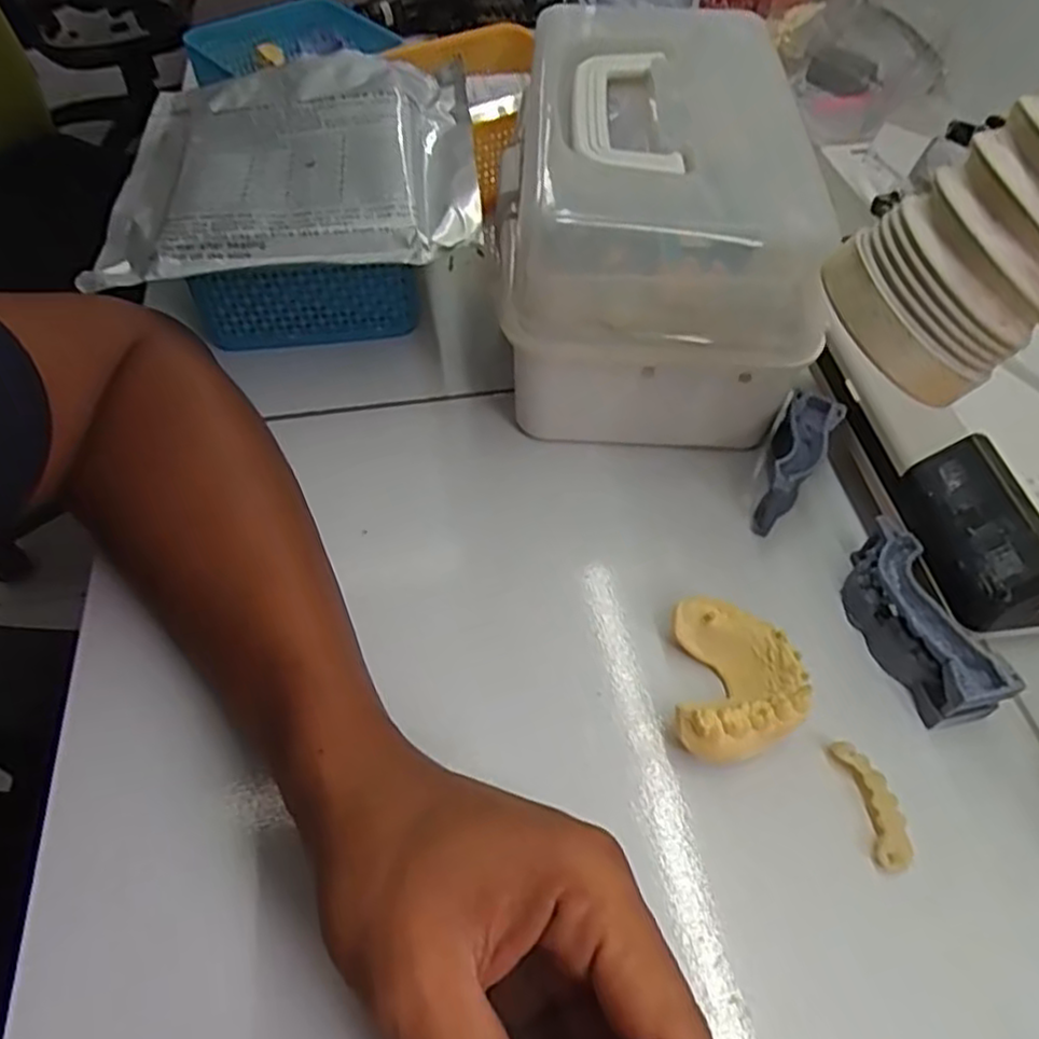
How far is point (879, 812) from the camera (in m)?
0.287
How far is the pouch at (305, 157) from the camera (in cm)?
42.4
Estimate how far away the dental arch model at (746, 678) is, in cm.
31.4
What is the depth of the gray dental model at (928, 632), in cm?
32.8
